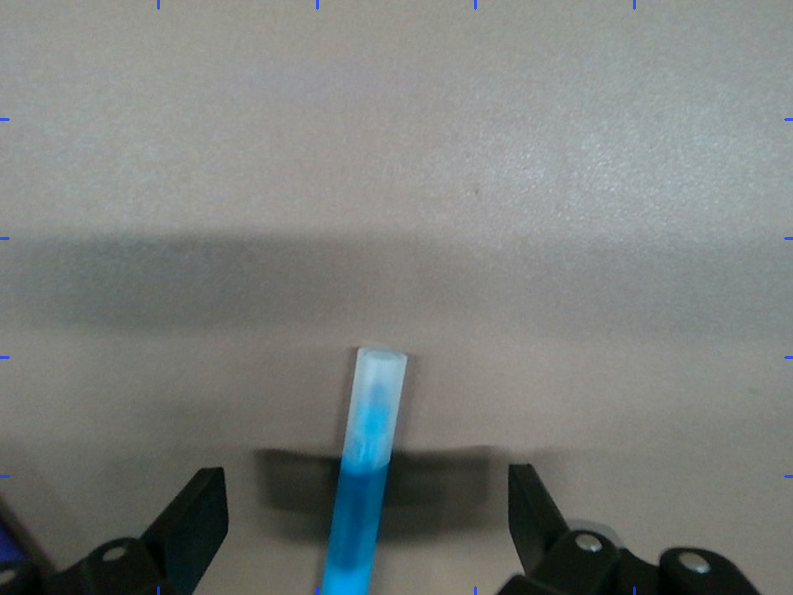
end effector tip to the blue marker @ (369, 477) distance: 0.016 m
